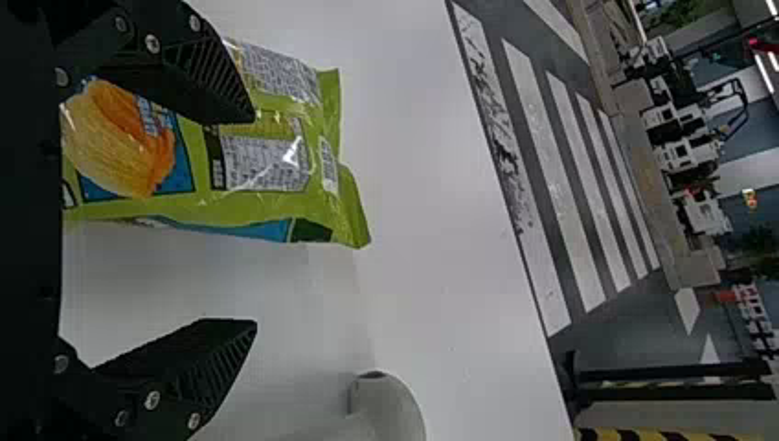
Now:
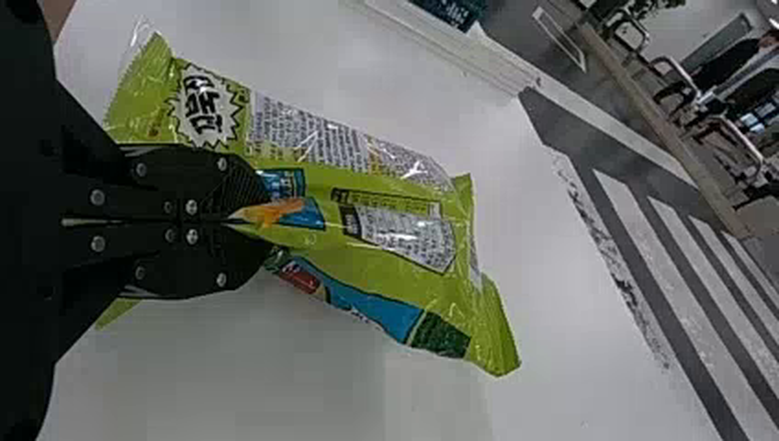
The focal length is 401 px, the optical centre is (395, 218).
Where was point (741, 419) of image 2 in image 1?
[573, 261]
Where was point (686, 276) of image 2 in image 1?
[561, 148]
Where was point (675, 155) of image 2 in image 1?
[577, 29]
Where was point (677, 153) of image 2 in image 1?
[579, 26]
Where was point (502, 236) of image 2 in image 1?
[407, 140]
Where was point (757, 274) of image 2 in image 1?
[614, 147]
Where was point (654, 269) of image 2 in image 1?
[538, 141]
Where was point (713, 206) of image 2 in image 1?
[597, 84]
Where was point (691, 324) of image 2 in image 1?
[556, 190]
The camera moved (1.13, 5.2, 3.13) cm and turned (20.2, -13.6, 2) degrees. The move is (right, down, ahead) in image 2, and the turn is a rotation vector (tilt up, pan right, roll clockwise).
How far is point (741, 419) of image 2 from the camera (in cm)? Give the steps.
In image 1: (573, 261)
Lens distortion: small
With the camera's turn undone = (573, 261) rotated by (-20.2, 13.6, -2) degrees = (740, 428)
Parallax in y = 428 - 419 = 9 px, too small to triangulate
Depth ≈ 224.7 cm
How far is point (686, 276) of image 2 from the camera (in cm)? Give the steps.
In image 1: (561, 148)
Lens distortion: small
With the camera's turn undone = (561, 148) rotated by (-20.2, 13.6, -2) degrees = (687, 283)
Parallax in y = 283 - 276 = 7 px, too small to triangulate
Depth ≈ 308.8 cm
